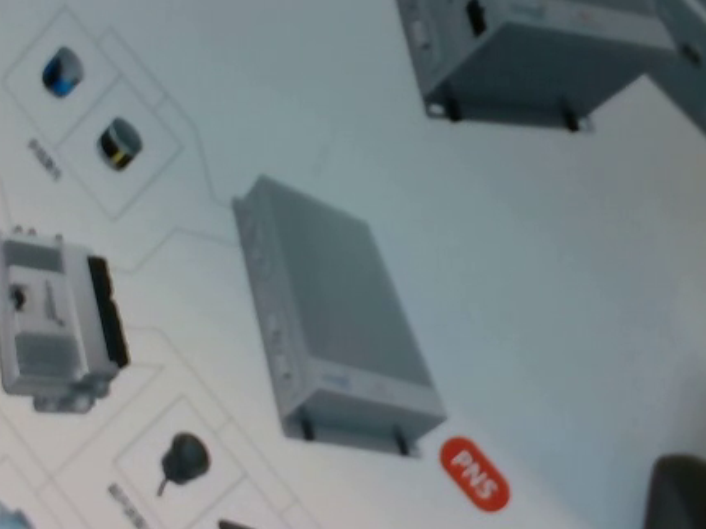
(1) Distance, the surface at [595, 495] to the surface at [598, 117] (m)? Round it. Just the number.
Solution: 0.05
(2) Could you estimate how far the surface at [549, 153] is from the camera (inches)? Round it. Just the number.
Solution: 5
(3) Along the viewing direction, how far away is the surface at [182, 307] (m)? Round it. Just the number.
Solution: 0.15
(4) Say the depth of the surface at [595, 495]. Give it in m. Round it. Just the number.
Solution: 0.13
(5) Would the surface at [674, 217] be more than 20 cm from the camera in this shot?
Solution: No.
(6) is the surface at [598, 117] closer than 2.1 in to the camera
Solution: No.
